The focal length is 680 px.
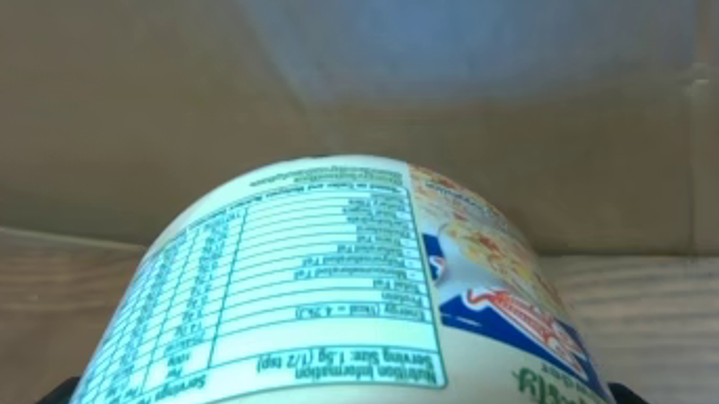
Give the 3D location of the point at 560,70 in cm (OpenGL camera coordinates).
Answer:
(7.0, 4.6, -23.4)

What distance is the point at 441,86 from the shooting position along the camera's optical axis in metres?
0.257

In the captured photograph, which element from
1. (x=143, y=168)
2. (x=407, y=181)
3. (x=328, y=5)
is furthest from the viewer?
(x=143, y=168)

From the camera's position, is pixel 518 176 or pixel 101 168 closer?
pixel 518 176

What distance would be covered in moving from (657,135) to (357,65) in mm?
116

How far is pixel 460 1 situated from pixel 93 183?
0.922 ft

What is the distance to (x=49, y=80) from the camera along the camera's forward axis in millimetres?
321

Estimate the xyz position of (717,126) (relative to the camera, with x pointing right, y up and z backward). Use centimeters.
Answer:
(12.9, 2.7, -24.1)

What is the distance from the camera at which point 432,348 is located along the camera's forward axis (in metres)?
0.066

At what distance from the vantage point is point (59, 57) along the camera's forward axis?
11.90 inches

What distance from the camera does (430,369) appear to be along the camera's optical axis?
6.4 cm

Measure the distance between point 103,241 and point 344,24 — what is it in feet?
1.022

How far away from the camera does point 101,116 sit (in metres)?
0.339

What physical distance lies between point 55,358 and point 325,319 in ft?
1.343

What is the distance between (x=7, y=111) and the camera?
36.0 cm

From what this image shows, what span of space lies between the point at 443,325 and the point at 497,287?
0.038 feet

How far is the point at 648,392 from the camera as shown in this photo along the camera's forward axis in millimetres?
287

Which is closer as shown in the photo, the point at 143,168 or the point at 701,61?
the point at 701,61

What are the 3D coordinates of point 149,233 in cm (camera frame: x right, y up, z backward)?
(-14.1, -2.1, -46.1)

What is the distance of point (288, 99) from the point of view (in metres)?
0.287

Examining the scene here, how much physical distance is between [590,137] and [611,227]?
0.221 ft

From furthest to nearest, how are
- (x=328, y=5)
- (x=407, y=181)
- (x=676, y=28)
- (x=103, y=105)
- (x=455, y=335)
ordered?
(x=103, y=105) → (x=328, y=5) → (x=676, y=28) → (x=407, y=181) → (x=455, y=335)
